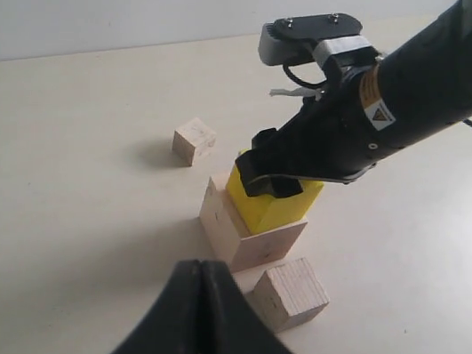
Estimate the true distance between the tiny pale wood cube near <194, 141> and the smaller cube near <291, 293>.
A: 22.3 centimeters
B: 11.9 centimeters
A

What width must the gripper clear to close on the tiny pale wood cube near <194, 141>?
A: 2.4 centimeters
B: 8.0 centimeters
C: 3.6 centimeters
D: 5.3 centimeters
D

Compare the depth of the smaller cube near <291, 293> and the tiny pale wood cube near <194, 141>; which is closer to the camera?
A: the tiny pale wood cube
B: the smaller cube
B

